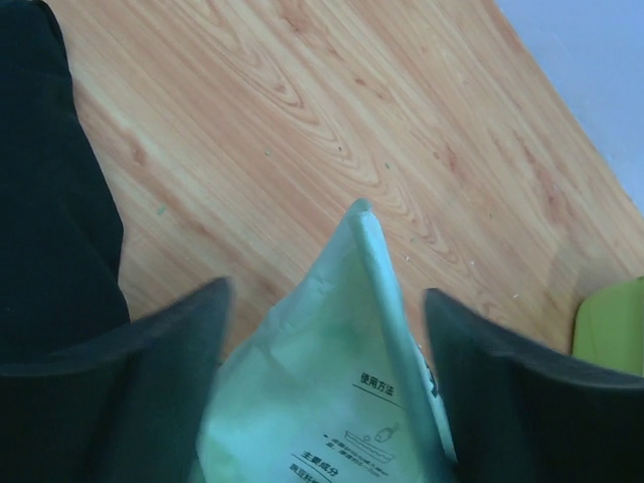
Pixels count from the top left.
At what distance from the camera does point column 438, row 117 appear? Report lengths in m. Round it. The camera is 0.37 m from point column 438, row 117.
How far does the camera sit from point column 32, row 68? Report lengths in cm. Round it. It's roughly 19 cm from the lens.
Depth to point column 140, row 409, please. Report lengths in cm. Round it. About 8 cm.
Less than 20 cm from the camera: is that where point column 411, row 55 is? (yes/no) No.
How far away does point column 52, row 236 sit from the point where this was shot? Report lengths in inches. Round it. 6 in, roughly.
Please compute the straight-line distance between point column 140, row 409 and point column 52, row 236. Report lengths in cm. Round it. Roughly 12 cm in a straight line.
